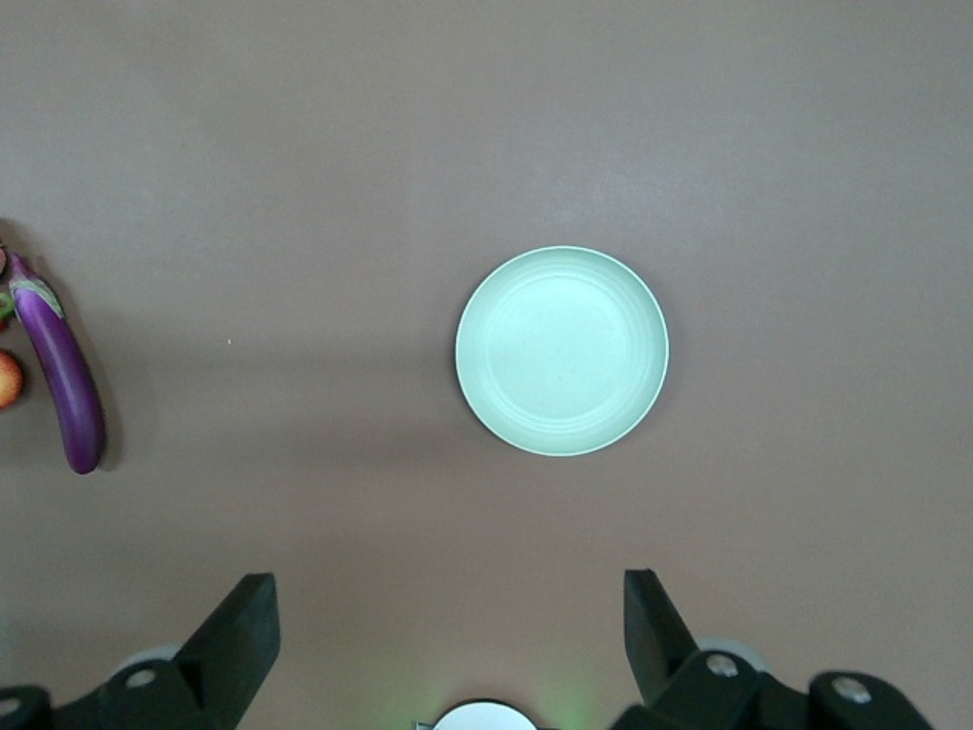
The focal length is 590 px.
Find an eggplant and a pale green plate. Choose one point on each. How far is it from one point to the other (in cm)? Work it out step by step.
Eggplant: at (61, 374), depth ≈ 63.1 cm
Pale green plate: at (560, 352), depth ≈ 63.4 cm
Offset in the image plane ≈ 54.0 cm
Depth offset = 63.4 - 63.1 = 0.3 cm
Total distance = sqrt(offset in the image plane^2 + depth offset^2) = sqrt(54.0^2 + 0.3^2) = 54.0 cm
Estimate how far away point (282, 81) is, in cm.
60.8
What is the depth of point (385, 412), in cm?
66.4
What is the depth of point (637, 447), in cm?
65.6
